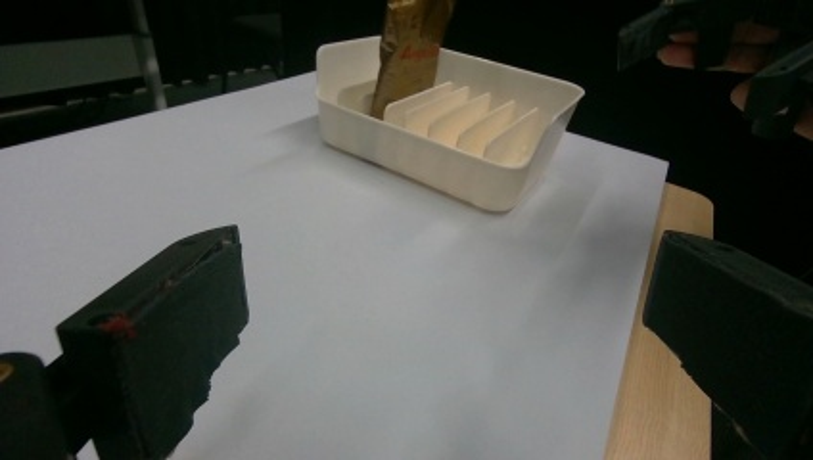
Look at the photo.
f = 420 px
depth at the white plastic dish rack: 38cm
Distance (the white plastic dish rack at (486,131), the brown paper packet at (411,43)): 11cm
